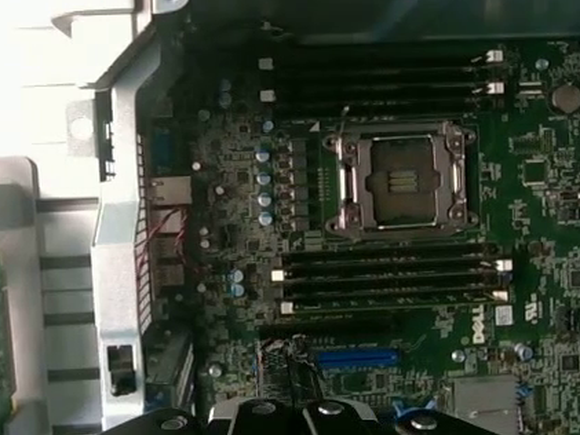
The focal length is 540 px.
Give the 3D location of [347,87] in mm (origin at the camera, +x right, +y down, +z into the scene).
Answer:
(38, -85, 356)

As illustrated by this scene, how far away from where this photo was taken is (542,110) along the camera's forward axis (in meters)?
0.371

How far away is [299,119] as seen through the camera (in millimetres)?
357

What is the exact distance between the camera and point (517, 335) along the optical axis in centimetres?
37.9

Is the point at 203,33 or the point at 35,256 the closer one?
the point at 203,33

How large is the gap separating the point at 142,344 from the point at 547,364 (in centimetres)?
29.3

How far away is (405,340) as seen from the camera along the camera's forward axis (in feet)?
1.223

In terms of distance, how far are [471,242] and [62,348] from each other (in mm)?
290

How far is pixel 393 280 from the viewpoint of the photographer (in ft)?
1.200

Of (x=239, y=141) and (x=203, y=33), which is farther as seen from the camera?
(x=239, y=141)

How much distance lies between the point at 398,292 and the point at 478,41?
173mm

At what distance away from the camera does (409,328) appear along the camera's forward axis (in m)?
0.372

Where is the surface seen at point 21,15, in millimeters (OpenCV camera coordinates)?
(-183, -138, 355)

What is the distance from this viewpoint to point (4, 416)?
13.30 inches

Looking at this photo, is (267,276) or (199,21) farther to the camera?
(267,276)

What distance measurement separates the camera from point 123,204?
0.218m

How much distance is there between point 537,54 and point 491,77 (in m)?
0.043
